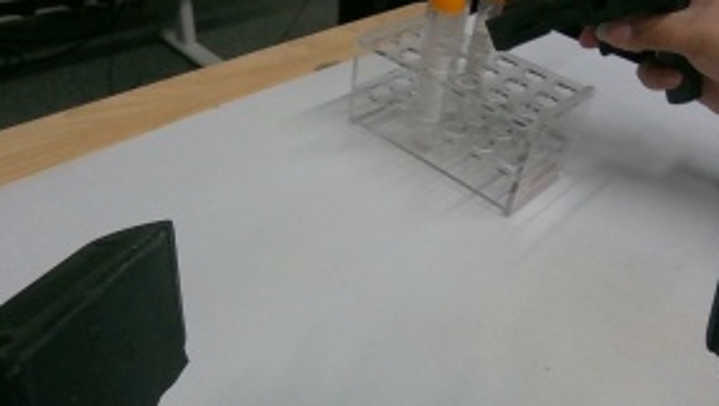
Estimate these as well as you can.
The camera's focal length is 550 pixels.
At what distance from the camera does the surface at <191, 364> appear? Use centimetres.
I'd estimate 26.6 cm.
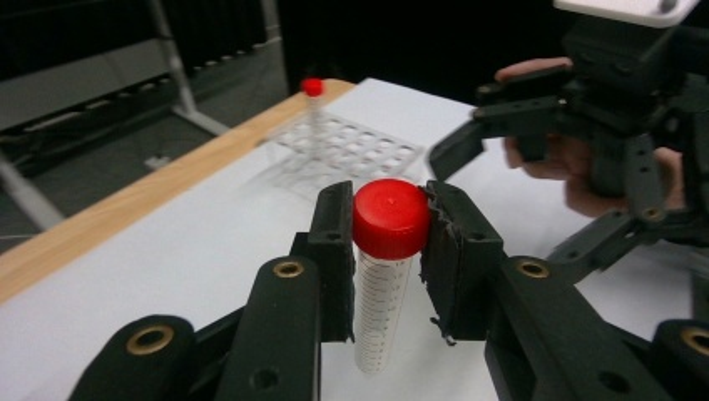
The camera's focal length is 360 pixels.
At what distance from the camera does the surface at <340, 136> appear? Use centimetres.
I'd estimate 39.9 cm.
